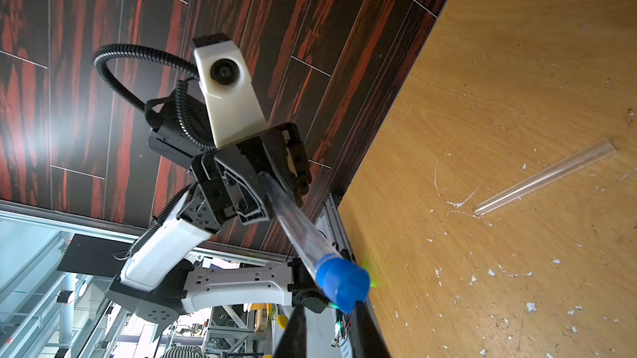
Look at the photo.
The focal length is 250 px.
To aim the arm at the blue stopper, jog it 0.7 centimetres to the right and 0.5 centimetres up.
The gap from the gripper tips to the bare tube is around 32.2 centimetres.
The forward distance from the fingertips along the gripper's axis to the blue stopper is 0.9 centimetres.
